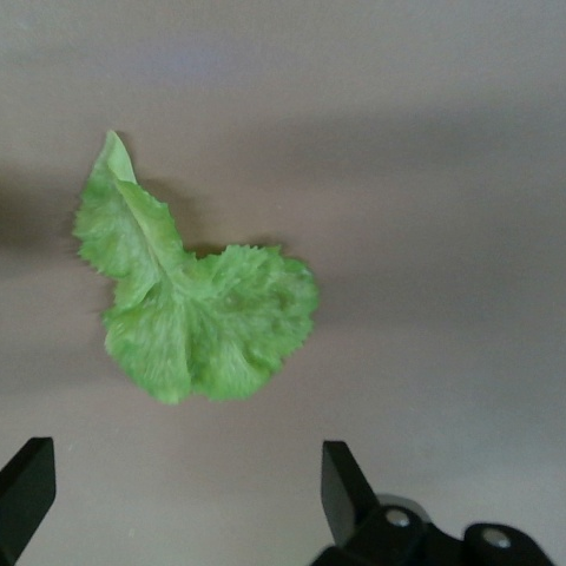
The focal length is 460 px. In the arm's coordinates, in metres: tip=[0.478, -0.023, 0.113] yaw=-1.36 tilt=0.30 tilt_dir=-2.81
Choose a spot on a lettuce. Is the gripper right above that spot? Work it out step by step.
Lettuce: pixel (196, 320)
Spot straight below the gripper: (193, 314)
Offset right in the picture ≈ 0.001 m
Offset up in the picture ≈ -0.003 m
Picture right, in the arm's axes = (cos(yaw), sin(yaw)) = (cos(-1.36), sin(-1.36)) = (0.209, -0.978)
Picture up, in the arm's axes = (-sin(yaw), cos(yaw)) = (0.978, 0.209)
Move = offset right · picture right + offset up · picture up = 0.001 · (0.209, -0.978) + (-0.003) · (0.978, 0.209) = (-0.003, -0.002) m
Goal = tip + move = (0.478, -0.023) + (-0.003, -0.002) = (0.475, -0.025) m
Distance to move = √((-0.003)² + (-0.002)²) = 0.004 m
Lined up (within 0.02 m)? 0.004 < 0.02, so yes
